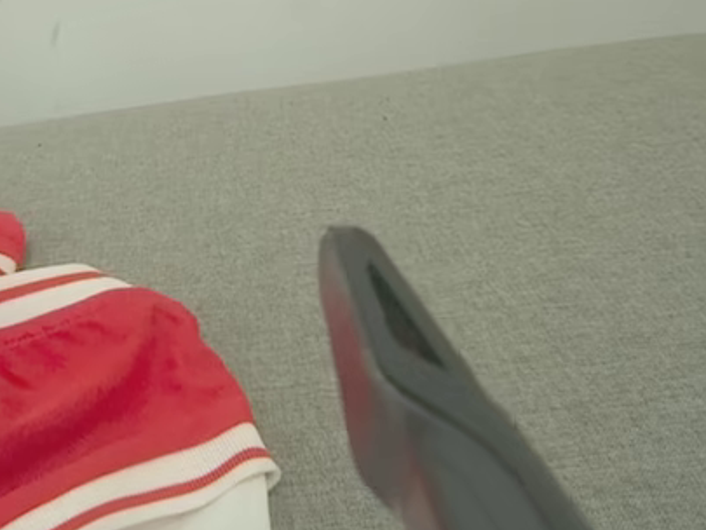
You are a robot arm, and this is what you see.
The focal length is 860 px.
Which is farther from the spot the photo was taken from, the spot at 157,35 or the spot at 251,494? Use a full sentence. -> Of the spot at 157,35 and the spot at 251,494, the one sitting further away is the spot at 157,35.
Determine the additional camera distance of the spot at 464,262 over the spot at 199,358. Use a full sentence. -> The additional distance from the camera to the spot at 464,262, beyond the spot at 199,358, is 5.9 cm.
quick q: the spot at 502,455 under 3.6 cm from the cam? Yes or no? -> No.
